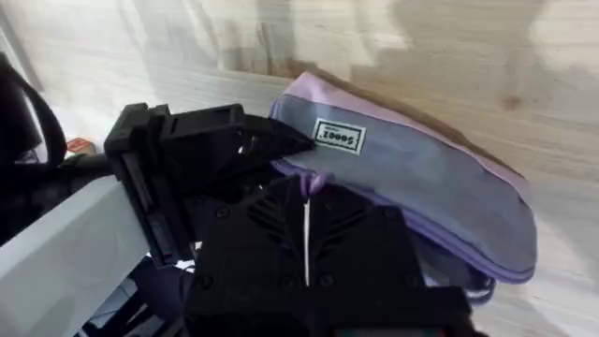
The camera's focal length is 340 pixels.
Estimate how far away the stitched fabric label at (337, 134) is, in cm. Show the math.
Real span ≈ 3.8 cm
Edges: (314, 128), (363, 142)
Span in the image = √((363 − 314)² + (142 − 128)²) = 51 px
Distance = focal length × real span ÷ span in the image = 340 × 3.8 ÷ 51 = 25.3 cm
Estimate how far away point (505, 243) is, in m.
0.217
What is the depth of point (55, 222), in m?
0.167
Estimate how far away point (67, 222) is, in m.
0.167
